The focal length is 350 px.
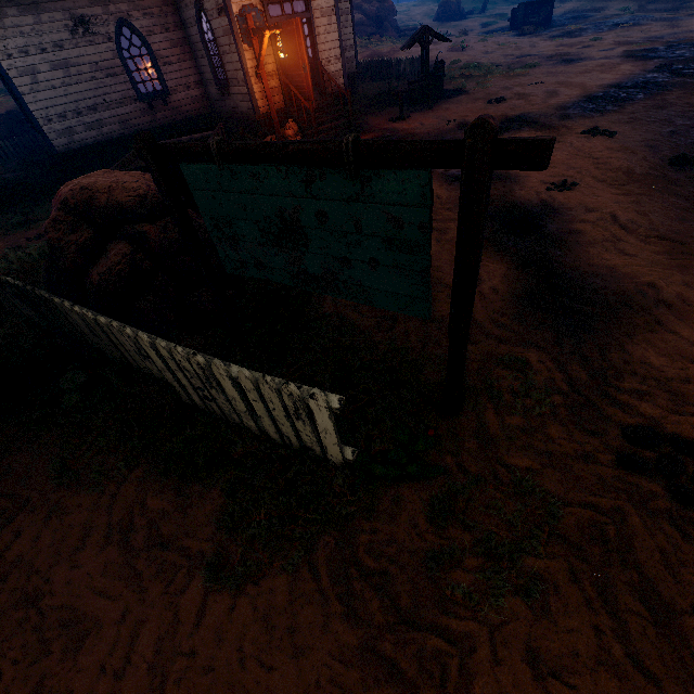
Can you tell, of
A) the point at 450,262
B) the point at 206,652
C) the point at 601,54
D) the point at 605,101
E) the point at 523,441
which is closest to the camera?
the point at 206,652

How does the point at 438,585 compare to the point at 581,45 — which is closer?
the point at 438,585

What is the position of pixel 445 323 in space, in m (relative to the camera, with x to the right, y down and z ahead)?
(1.18, -0.28, 4.17)

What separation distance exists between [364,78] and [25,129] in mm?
20580

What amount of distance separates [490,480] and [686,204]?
5967mm

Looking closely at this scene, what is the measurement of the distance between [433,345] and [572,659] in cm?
268

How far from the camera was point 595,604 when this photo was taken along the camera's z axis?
215 centimetres

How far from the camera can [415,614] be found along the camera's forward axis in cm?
226

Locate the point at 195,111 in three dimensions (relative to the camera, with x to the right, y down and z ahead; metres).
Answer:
(-6.13, -9.56, 14.06)

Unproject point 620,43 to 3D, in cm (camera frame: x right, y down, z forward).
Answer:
(1394, -1544, 1767)

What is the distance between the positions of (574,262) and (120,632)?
6.07 metres

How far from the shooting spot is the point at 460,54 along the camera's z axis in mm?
22031

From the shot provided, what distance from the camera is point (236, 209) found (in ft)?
10.3

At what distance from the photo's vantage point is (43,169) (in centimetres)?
1505

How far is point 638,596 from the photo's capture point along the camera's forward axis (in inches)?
84.4

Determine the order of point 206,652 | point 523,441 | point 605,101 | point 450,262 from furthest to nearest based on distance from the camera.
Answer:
point 605,101 → point 450,262 → point 523,441 → point 206,652

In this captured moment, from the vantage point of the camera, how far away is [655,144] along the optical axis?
24.3 feet

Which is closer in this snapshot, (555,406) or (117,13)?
(555,406)

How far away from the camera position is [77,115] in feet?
39.4

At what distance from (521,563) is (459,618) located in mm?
557

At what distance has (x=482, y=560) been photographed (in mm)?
2395

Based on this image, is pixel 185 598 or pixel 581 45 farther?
pixel 581 45

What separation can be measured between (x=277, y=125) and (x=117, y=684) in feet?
43.1
